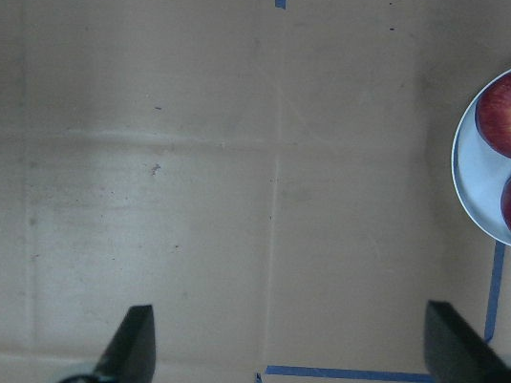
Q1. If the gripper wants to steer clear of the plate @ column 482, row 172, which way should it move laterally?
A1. left

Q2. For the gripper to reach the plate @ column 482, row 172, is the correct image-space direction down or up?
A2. up

